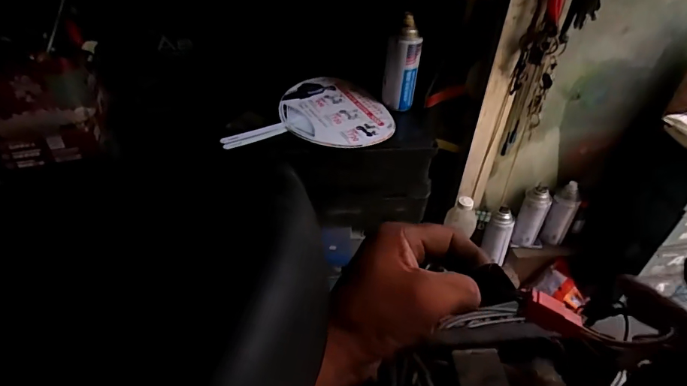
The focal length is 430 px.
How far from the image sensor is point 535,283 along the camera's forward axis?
3.555 feet

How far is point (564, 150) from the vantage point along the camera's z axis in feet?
3.159

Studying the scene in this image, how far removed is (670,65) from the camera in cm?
88.2

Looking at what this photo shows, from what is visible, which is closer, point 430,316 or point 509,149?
point 430,316

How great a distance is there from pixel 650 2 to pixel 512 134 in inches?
12.96

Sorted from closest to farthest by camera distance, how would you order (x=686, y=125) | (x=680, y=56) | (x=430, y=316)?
1. (x=430, y=316)
2. (x=686, y=125)
3. (x=680, y=56)

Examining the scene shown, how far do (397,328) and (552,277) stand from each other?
3.135ft

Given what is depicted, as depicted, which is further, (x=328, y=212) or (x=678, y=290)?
(x=678, y=290)

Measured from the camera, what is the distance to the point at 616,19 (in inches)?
30.94

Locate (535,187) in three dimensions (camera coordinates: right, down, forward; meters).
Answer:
(0.434, -0.013, 0.966)

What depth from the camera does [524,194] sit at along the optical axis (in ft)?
3.248

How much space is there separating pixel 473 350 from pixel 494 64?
581mm

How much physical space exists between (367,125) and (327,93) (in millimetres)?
133

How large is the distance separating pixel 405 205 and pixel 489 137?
0.725ft

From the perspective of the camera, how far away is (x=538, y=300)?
0.272m

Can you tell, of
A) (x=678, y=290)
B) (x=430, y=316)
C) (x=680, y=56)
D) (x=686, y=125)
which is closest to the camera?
(x=430, y=316)

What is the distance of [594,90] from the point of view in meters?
0.862

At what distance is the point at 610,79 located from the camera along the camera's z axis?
2.887ft

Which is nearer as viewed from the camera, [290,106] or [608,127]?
[290,106]

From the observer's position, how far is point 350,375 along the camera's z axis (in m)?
0.280

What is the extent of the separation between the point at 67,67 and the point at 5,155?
0.842ft

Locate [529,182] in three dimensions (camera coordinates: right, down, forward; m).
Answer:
(0.436, -0.026, 1.001)

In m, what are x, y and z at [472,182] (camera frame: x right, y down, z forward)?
(0.279, -0.024, 0.926)
